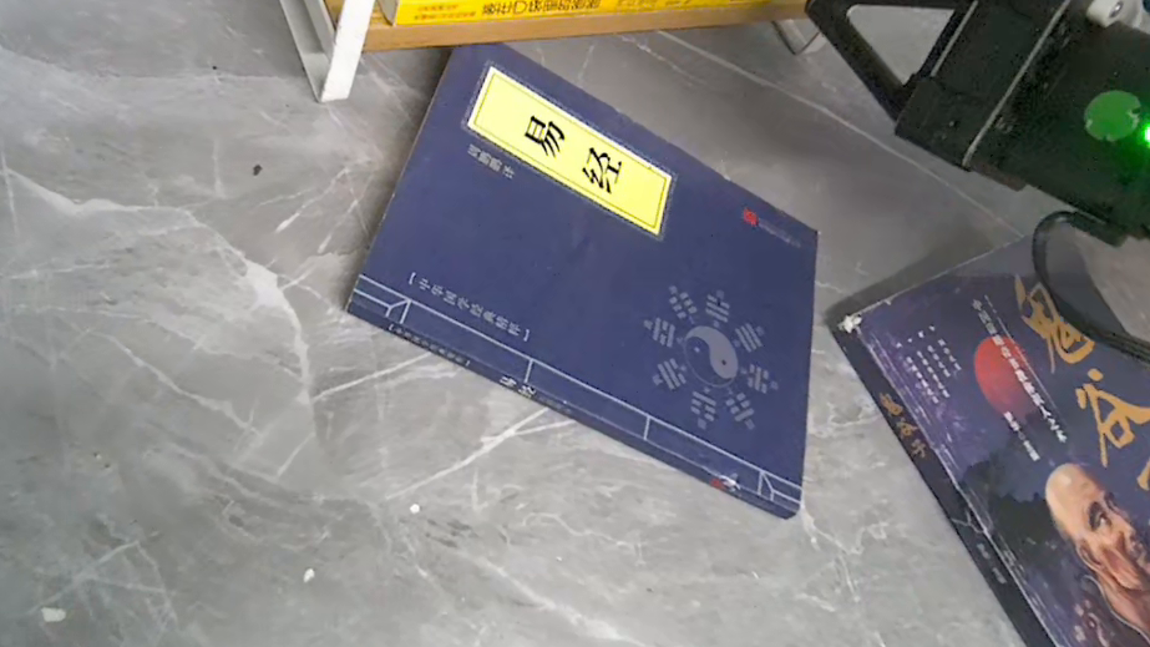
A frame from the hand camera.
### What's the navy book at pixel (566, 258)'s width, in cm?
18.4

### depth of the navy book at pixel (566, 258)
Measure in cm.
33.2

